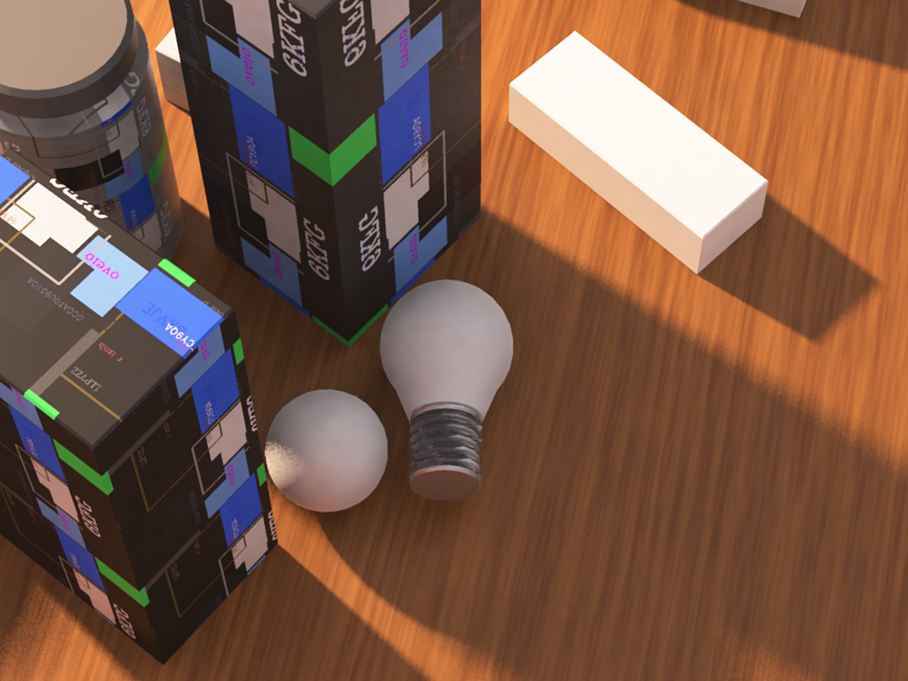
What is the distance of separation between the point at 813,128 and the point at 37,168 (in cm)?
33.5

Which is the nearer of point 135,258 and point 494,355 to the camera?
point 135,258

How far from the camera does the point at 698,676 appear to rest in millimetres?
750

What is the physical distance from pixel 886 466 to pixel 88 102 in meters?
0.308

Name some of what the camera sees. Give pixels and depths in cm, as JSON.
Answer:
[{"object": "bulb", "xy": [446, 380], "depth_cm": 76.4}, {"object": "ball", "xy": [326, 450], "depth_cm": 74.9}]

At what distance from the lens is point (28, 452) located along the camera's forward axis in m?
0.667

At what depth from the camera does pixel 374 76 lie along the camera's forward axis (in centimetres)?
70.3

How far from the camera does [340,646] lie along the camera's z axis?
29.78 inches

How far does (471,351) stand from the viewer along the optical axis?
76.7 centimetres

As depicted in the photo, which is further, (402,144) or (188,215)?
(188,215)

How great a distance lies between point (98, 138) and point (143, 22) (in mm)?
166

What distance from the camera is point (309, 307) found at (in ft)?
2.675

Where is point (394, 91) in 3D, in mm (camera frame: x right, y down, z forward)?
(-19, -81, 721)

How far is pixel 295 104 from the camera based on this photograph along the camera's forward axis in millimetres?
701

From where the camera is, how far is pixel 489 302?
2.558ft

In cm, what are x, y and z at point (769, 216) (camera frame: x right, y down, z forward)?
(12.1, -4.7, 84.4)

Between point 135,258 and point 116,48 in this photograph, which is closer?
point 135,258

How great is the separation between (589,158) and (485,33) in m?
0.087
